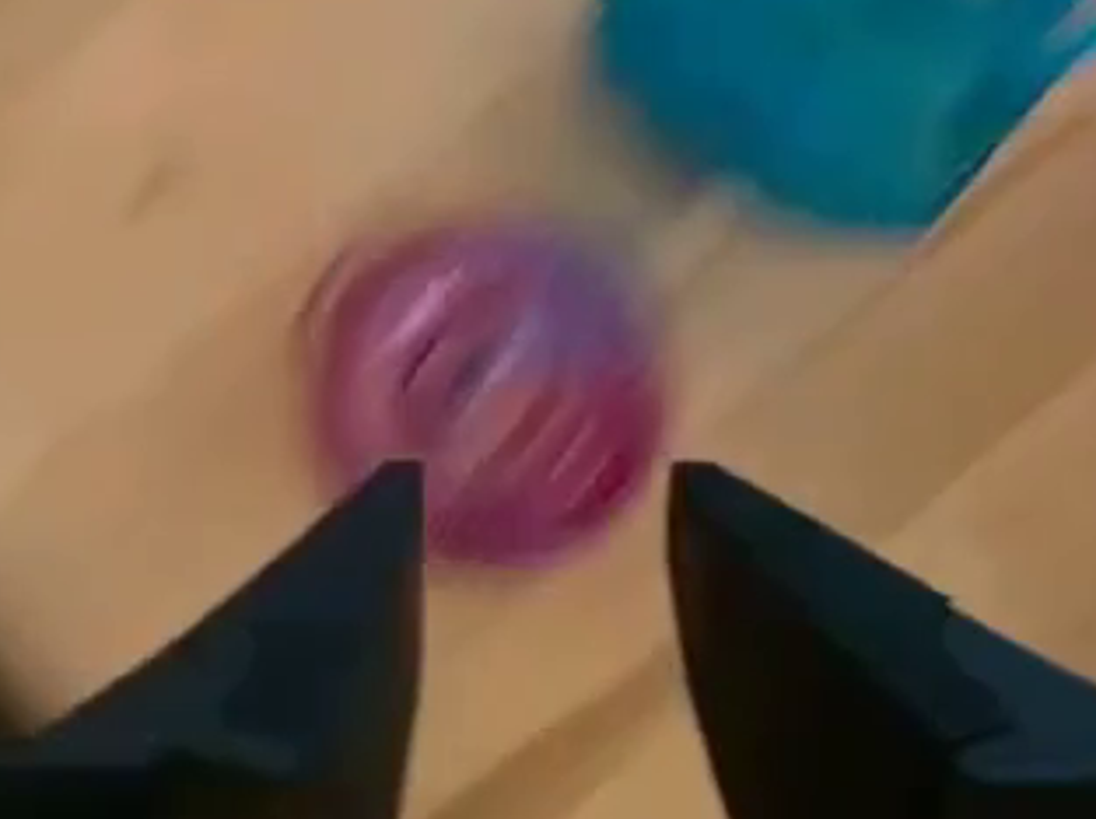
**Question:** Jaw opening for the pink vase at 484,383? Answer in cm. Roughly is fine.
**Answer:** I'd say 8cm.

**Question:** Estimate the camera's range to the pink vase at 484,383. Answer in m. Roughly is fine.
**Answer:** About 0.26m.

